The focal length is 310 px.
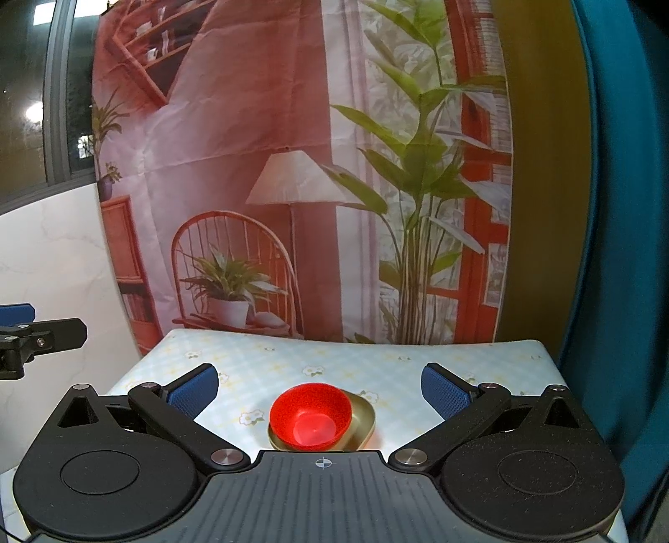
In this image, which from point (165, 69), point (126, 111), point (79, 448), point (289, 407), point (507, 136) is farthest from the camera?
point (126, 111)

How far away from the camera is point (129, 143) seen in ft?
2.472

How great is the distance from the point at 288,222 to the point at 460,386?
670 mm

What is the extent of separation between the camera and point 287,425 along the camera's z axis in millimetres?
441

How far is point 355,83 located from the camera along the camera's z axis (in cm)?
55.1

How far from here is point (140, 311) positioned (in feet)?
3.321

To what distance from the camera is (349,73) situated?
54.5 cm

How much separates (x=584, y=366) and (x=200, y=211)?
96.2 centimetres

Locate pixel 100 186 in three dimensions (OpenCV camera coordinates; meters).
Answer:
(-0.761, -0.367, 0.843)

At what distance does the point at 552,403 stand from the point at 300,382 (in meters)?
0.566

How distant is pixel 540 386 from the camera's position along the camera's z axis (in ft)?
1.584

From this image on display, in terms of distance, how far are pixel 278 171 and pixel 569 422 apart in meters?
0.713

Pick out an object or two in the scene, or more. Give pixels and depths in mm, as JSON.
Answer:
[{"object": "gold plate", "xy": [364, 416], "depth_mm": 458}, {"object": "red bowl", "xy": [310, 420], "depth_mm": 461}]

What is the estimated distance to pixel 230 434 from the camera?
0.477m

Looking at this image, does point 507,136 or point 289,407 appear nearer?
point 289,407

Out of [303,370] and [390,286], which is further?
[390,286]

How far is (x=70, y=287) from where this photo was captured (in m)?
0.951

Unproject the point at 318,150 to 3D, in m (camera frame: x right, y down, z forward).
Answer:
(-0.004, -0.308, 0.635)
